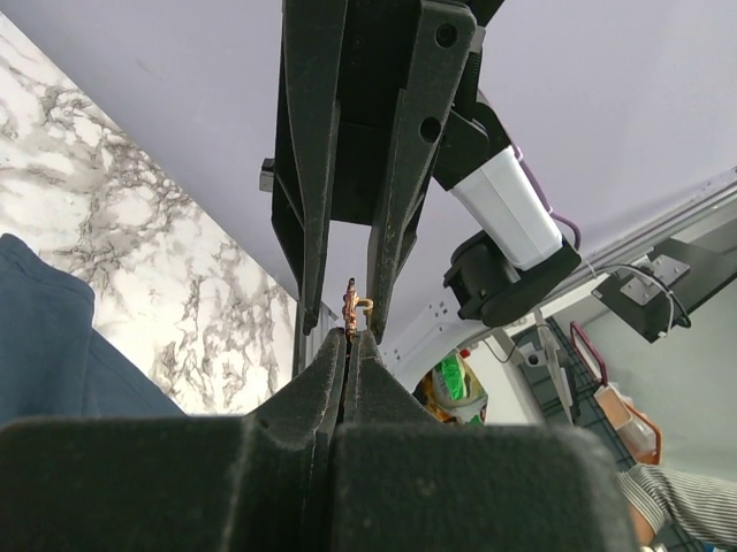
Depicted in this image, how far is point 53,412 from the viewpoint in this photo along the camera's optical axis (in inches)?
13.39

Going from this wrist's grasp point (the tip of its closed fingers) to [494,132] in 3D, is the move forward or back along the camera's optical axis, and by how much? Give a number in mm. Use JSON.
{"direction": "forward", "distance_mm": 157}

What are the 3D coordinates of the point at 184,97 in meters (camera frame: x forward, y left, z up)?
(0.702, 0.293, 0.290)

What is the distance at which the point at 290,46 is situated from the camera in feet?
0.515

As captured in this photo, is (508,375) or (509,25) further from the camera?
(508,375)

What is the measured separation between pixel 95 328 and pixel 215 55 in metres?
0.455

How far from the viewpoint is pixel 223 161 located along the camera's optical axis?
0.765 m

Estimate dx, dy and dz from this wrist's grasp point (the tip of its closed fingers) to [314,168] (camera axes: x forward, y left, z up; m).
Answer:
(0.013, 0.014, 0.059)

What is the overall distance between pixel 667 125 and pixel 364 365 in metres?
0.902

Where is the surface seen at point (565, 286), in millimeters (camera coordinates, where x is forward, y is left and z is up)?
(934, -404, -11)

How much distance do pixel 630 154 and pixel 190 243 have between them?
0.771 metres

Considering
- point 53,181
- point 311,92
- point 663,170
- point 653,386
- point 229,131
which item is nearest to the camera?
point 311,92

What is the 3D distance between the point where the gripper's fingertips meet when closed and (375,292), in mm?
22

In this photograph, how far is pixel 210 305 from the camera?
2.074 feet

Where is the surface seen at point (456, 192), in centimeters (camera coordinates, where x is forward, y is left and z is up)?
(34.9, -6.6, 6.9)

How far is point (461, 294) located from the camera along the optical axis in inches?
21.21

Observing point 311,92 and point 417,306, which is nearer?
point 311,92

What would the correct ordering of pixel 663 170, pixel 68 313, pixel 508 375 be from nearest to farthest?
pixel 68 313, pixel 663 170, pixel 508 375

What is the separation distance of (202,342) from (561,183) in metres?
0.674

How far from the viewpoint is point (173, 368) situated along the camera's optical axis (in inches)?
19.98

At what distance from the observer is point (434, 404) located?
115.3 cm

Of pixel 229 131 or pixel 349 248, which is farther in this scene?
pixel 349 248

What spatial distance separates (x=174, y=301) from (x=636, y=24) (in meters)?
0.784

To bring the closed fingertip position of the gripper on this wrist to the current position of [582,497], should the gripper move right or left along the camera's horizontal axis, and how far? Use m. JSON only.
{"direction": "right", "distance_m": 0.021}

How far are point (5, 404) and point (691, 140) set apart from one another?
103.0cm

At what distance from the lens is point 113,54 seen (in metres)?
0.658

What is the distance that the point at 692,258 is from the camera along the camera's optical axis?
0.865 meters
